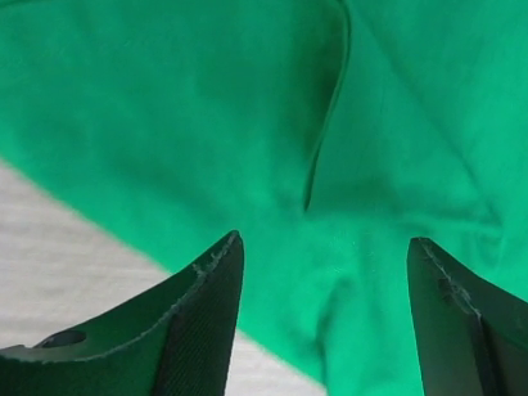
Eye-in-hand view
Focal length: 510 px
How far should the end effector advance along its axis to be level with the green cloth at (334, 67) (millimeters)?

approximately 48 mm

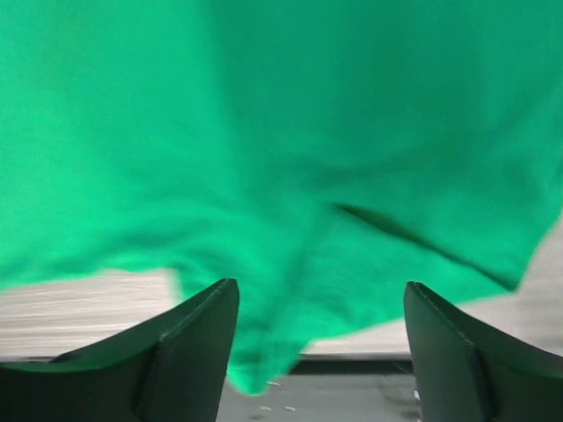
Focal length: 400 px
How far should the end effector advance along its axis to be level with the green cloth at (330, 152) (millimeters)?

approximately 51 mm

